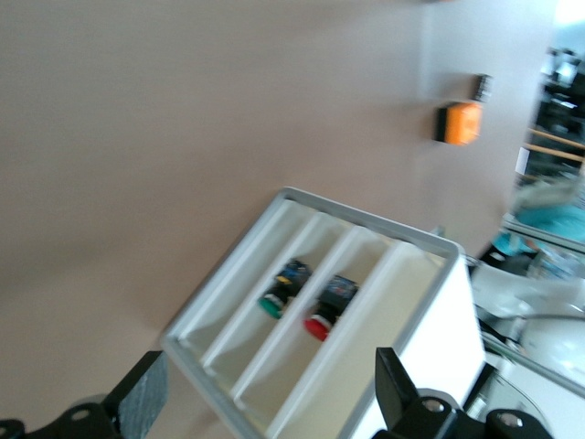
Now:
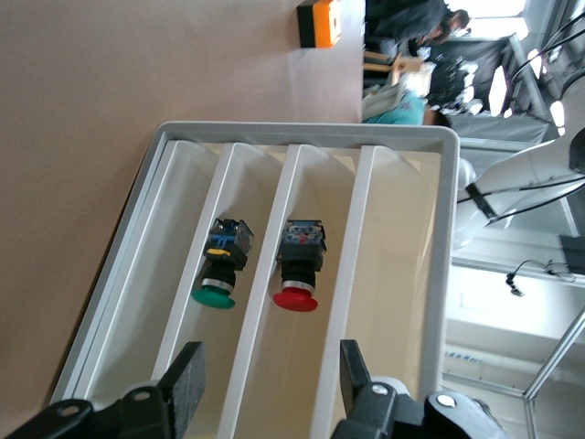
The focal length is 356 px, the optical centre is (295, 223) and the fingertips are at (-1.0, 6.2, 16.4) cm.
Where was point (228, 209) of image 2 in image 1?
[305, 254]
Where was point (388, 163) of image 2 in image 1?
[415, 257]
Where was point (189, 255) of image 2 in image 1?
[263, 275]
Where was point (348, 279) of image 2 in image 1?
[346, 326]
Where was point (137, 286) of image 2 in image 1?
[235, 283]
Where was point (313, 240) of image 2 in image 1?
[344, 294]
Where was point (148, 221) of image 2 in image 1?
[252, 246]
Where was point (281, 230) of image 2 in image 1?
[322, 280]
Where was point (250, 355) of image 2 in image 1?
[269, 350]
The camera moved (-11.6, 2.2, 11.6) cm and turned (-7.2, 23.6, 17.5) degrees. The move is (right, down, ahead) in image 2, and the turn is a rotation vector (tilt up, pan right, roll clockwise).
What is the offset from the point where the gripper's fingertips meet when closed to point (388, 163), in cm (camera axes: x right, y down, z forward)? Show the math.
Match in image 1: (415, 257)
Lens distortion: small
Corrected for the turn = (415, 257) rotated by (7.2, -23.6, -17.5) degrees = (264, 198)
Disparity in x = 264 - 388 = -124 px
Pixels from centre = 264 - 295 = -31 px
Depth = (focal length × move right - pixels from centre × move ahead) / disparity = (356 × (-11.6) - (-31) × 11.6) / (-124) = (-4129.6 - (-359.6)) / (-124) = -3770 / (-124) = 30.4 cm
Right of the camera = (x - centre x) × depth / focal length = (388 - 295) × 30.4 / 356 = 7.9 cm
Down from the camera = (y - centre y) × depth / focal length = (163 - 223) × 30.4 / 356 = -5.1 cm
From the fingertips = (right, down, depth) - fingertips = (7.9, -5.1, 30.4) - (-1.0, 6.2, 16.4) = (8.9, -11.3, 14.0) cm
Between the fingers? no
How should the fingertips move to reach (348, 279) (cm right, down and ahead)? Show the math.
Match in image 1: (346, 326)
Lens distortion: small
Corrected for the turn = (346, 326) rotated by (7.2, -23.6, -17.5) degrees = (221, 283)
Disparity in x = 221 - 348 = -127 px
Pixels from centre = 221 - 295 = -74 px
Depth = (focal length × move right - pixels from centre × move ahead) / disparity = (356 × (-11.6) - (-74) × 11.6) / (-127) = (-4129.6 - (-858.4)) / (-127) = -3271.2 / (-127) = 25.8 cm
Right of the camera = (x - centre x) × depth / focal length = (348 - 295) × 25.8 / 356 = 3.8 cm
Down from the camera = (y - centre y) × depth / focal length = (279 - 223) × 25.8 / 356 = 4.1 cm
From the fingertips = (right, down, depth) - fingertips = (3.8, 4.1, 25.8) - (-1.0, 6.2, 16.4) = (4.8, -2.1, 9.4) cm
Between the fingers? no
